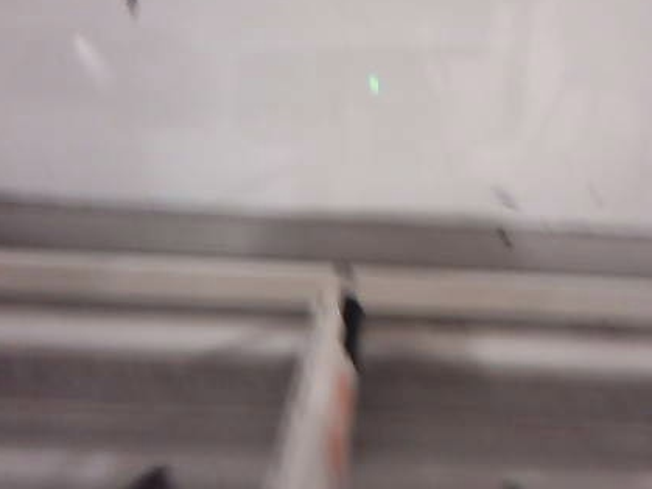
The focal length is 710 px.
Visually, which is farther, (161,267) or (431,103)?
(161,267)

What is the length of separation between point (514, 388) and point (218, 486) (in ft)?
0.285

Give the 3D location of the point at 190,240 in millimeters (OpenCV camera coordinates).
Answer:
(-41, -1, 224)

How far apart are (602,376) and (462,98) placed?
9.4cm

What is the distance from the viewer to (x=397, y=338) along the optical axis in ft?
0.721

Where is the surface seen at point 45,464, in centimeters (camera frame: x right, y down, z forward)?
(-6.7, 5.3, 18.1)

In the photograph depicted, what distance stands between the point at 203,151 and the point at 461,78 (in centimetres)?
7.7

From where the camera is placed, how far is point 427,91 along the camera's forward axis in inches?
7.55

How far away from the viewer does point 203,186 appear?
215 mm

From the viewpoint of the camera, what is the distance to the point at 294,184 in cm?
21.1

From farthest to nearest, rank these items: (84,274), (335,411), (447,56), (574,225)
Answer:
1. (84,274)
2. (574,225)
3. (447,56)
4. (335,411)

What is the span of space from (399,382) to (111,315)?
9.3 cm

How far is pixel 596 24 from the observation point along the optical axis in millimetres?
177

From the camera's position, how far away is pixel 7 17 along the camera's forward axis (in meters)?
0.194

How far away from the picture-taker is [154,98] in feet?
0.662

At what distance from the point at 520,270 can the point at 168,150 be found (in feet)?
0.365

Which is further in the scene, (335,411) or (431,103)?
(431,103)

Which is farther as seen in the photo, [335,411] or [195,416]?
[195,416]

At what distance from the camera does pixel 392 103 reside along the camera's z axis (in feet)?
0.639

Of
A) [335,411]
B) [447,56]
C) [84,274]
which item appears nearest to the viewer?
[335,411]

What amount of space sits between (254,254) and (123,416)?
59 mm

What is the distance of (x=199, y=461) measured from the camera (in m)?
0.180

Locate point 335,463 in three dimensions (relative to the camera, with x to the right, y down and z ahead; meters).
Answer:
(0.002, 0.046, 0.152)
